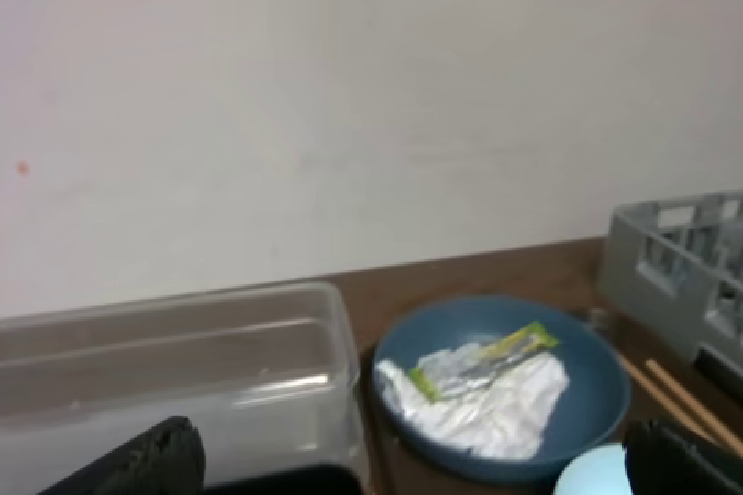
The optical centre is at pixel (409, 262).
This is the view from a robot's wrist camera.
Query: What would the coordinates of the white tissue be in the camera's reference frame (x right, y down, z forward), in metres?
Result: [0.060, 0.124, 0.390]
